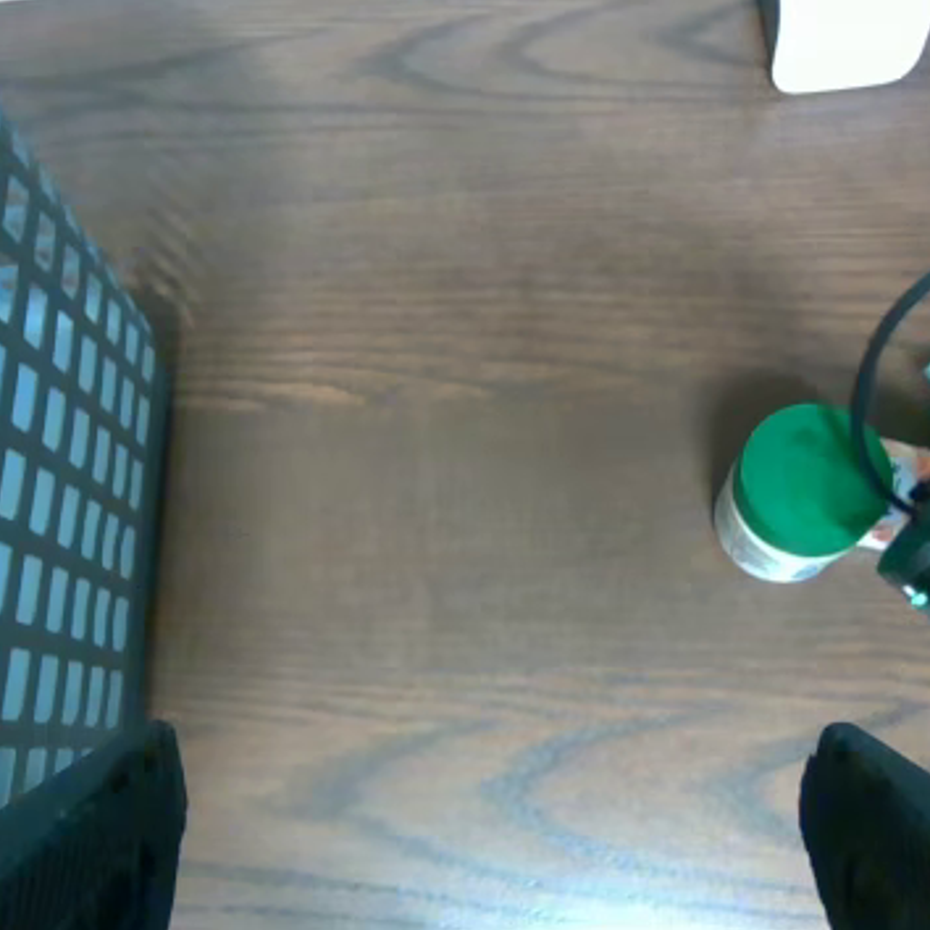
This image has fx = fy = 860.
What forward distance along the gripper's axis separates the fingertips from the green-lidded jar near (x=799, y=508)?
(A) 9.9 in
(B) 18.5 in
(A)
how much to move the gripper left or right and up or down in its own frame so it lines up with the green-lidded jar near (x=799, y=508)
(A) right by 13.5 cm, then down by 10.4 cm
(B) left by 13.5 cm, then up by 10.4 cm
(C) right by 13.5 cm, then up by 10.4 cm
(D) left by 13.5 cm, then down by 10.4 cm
(A)
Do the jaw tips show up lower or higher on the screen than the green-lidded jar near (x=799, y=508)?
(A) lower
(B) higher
(A)
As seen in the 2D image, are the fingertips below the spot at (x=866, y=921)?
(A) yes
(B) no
(B)
